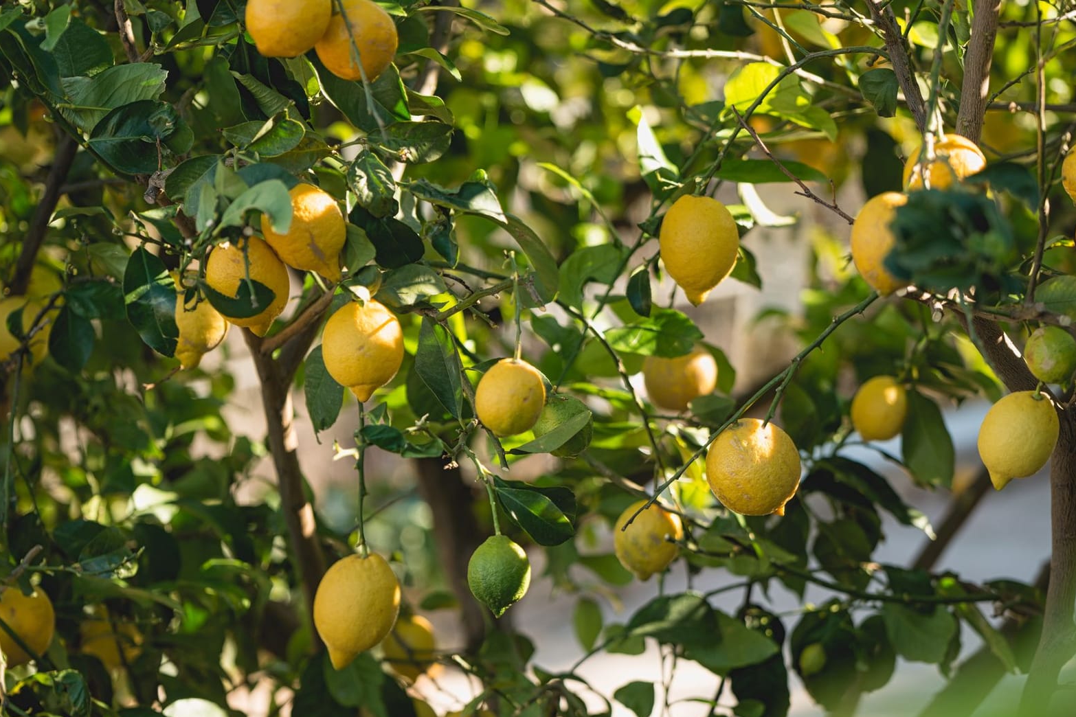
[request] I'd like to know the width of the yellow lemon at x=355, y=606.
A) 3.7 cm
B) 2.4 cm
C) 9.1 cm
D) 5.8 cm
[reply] D) 5.8 cm
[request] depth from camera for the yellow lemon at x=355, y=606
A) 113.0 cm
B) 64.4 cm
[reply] A) 113.0 cm
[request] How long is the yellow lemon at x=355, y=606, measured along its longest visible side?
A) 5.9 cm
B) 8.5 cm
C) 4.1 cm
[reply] B) 8.5 cm
